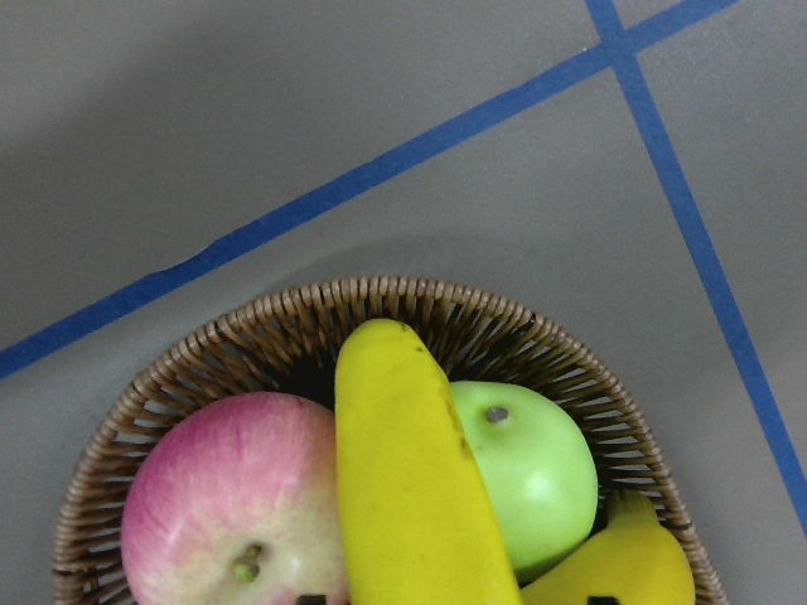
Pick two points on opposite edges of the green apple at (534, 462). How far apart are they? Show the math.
True size ≈ 5.5 cm
Opposite edges: (506, 383), (568, 554)
Apparent size = √((568 - 506)² + (554 - 383)²) = 182 px
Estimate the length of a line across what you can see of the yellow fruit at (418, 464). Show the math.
True size ≈ 3.6 cm
Opposite edges: (338, 475), (473, 458)
Apparent size = √((473 - 338)² + (475 - 458)²) = 136 px
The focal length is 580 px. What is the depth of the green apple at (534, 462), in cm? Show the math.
Distance from the camera = focal length × true size / apparent size = 580 × 5.5 / 182 = 17.5 cm
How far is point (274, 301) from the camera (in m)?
0.194
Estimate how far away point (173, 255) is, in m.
0.231
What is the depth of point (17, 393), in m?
0.236
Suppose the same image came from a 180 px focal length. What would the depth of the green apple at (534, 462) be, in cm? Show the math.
Distance from the camera = focal length × true size / apparent size = 180 × 5.5 / 182 = 5.4 cm
